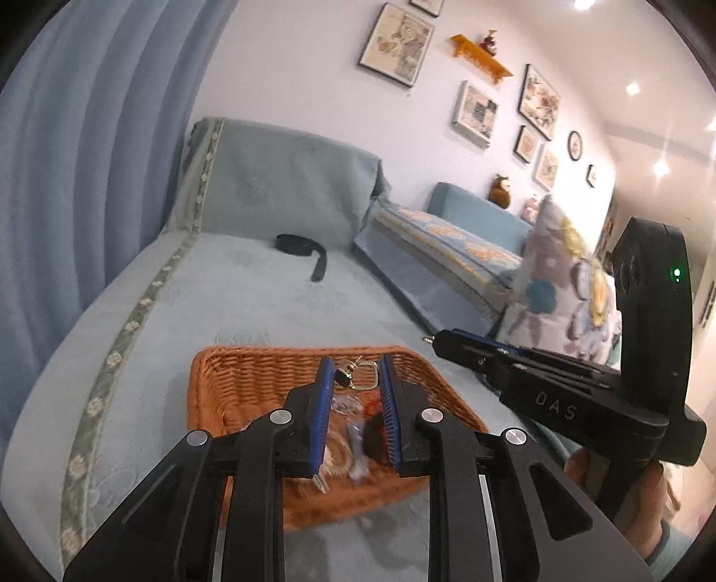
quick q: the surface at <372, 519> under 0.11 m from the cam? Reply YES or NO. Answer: NO.
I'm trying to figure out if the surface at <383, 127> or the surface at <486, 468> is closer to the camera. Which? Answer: The surface at <486, 468>.
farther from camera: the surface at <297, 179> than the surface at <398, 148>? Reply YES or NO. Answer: NO.
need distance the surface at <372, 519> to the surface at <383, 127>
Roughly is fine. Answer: 1.39 m.
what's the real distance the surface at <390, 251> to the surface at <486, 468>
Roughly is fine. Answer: 0.87 m.
